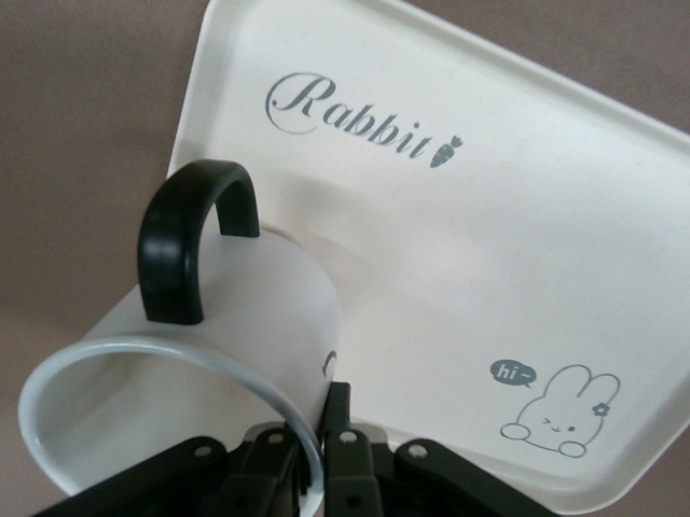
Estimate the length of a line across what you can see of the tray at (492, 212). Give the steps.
Actual size ≈ 19.8 cm
Edge pixels: (355, 415), (521, 59)
Size in pixels = √((521 - 355)² + (415 - 59)²) = 393 px
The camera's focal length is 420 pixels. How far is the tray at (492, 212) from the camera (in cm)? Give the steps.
Distance from the camera = focal length × actual size / size in pixels = 420 × 19.8 / 393 = 21.2 cm
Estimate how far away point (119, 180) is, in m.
0.195
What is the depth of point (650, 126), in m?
0.184
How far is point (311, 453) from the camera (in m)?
0.125
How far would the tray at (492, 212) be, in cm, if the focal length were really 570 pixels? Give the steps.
Distance from the camera = focal length × actual size / size in pixels = 570 × 19.8 / 393 = 28.7 cm
